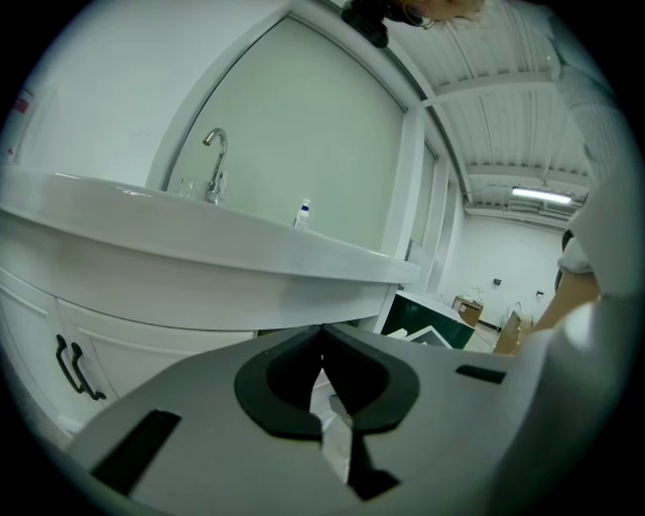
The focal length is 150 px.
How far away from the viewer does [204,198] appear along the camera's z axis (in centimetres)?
38.8

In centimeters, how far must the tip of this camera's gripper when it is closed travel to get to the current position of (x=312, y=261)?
7.1

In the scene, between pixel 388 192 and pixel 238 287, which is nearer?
pixel 238 287

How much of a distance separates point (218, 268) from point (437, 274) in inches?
112.48

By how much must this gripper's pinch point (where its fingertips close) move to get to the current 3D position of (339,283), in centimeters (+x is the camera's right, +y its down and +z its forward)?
(2.2, -0.9, 12.9)

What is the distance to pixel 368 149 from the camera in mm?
969

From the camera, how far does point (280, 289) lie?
185mm

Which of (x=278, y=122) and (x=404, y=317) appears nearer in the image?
(x=404, y=317)

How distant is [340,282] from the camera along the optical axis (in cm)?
23.9

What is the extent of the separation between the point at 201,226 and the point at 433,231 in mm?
2234

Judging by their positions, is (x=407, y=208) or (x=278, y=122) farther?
(x=407, y=208)

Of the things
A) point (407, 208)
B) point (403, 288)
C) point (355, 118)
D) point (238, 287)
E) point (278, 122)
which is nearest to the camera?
point (238, 287)

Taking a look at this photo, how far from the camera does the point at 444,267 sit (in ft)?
6.965

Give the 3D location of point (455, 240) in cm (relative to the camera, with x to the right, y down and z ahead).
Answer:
(245.9, -28.8, 224.0)

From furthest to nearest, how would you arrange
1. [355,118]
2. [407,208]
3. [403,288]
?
[403,288], [407,208], [355,118]

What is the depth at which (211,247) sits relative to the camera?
0.342ft

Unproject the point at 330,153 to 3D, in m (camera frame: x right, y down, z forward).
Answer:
(0.058, -0.617, 0.814)

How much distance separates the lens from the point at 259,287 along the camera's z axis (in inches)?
6.66

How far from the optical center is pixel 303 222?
0.573 meters

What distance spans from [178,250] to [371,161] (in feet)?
4.122

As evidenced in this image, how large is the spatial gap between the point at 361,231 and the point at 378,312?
32.64 inches

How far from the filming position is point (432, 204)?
66.88 inches

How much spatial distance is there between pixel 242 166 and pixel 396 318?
0.876 metres

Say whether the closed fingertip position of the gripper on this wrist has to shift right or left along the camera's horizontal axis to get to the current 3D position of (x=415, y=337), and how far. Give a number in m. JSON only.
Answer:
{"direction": "right", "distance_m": 0.099}

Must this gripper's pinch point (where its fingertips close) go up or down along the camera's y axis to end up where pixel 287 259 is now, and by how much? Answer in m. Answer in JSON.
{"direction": "up", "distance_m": 0.050}

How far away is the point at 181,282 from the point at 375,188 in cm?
124.1

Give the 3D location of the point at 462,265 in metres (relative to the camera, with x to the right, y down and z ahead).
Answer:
(3.020, 0.203, 2.550)
